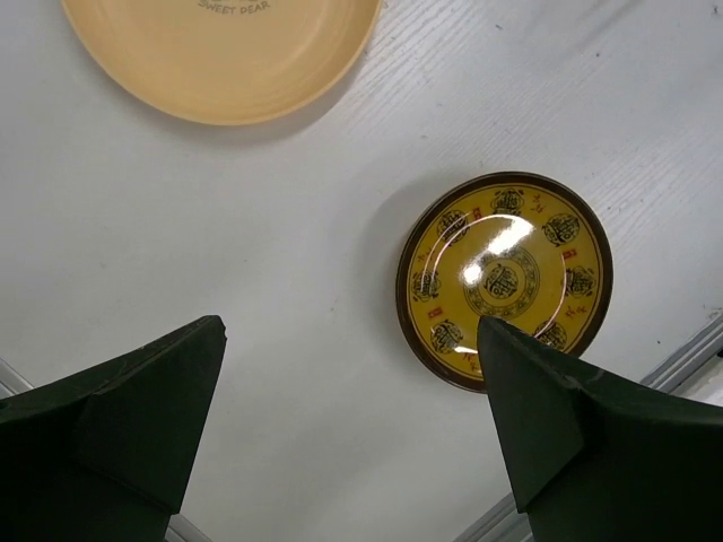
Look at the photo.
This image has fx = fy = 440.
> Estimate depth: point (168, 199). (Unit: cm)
30.4 cm.
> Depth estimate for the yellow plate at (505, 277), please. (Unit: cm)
30.7 cm.
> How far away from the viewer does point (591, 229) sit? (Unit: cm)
29.4 cm.
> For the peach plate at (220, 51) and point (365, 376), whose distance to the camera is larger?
Point (365, 376).
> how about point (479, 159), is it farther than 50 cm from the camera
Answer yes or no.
No.
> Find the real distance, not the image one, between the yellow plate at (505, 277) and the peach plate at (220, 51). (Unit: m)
0.243 m.
